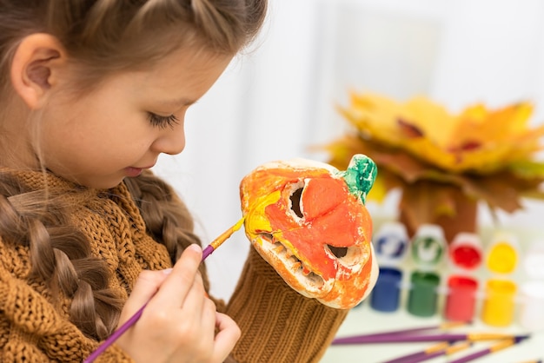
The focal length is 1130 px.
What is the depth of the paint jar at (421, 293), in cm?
125.0
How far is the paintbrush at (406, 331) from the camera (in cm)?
120.6
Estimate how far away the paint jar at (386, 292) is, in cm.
125.4
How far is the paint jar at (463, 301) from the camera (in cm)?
124.2
